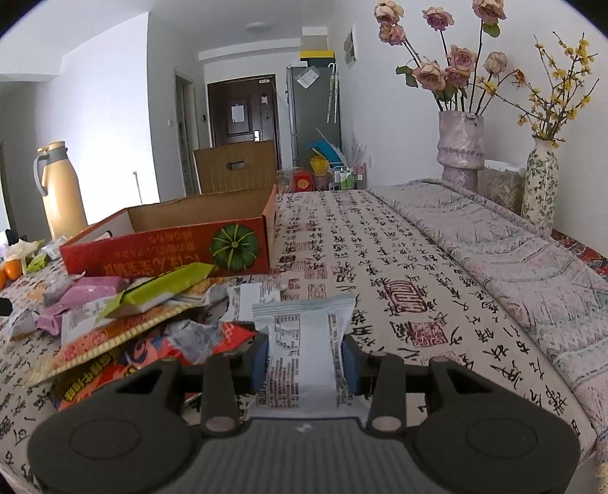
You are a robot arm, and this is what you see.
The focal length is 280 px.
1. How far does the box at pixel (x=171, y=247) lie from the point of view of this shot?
About 31.1 centimetres.
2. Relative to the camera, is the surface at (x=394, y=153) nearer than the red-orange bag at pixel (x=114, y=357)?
No.
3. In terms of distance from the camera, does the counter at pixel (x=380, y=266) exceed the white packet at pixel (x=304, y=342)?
Yes.
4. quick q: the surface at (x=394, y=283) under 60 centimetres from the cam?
Yes.
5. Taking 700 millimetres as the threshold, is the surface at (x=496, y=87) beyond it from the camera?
No.
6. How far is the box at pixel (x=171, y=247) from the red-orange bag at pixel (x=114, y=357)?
About 17.6 centimetres.
